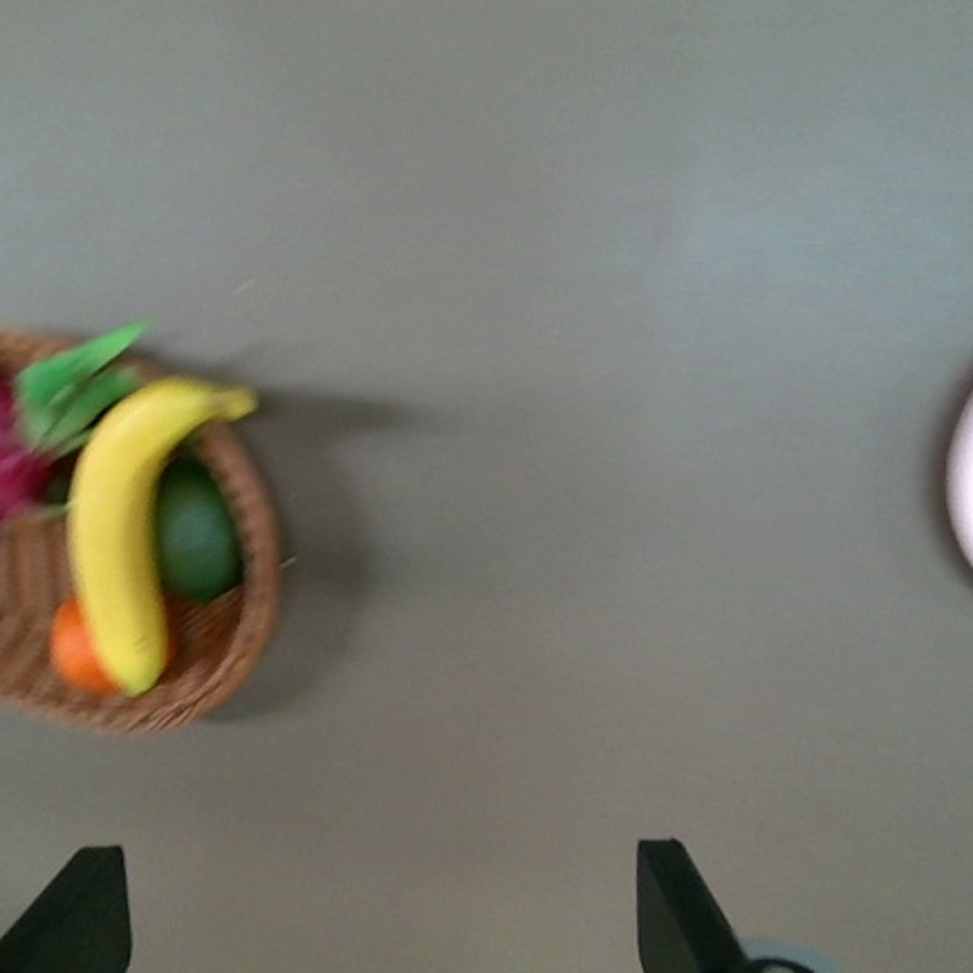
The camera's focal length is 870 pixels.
Width across the dark green fruit seen at column 198, row 543, please.
A. 4.5 cm
B. 7.8 cm
Answer: A
How far from the camera would you say the yellow banana is?
A. 79.2 cm
B. 46.8 cm
Answer: B
What's the real length of the dark green fruit seen at column 198, row 543, longest dimension?
A. 8.6 cm
B. 2.5 cm
C. 15.7 cm
D. 4.7 cm
Answer: A
What distance separates the yellow banana seen at column 124, row 458 from the dark green fruit seen at column 198, row 543?
A. 13.9 cm
B. 3.3 cm
C. 6.8 cm
Answer: C
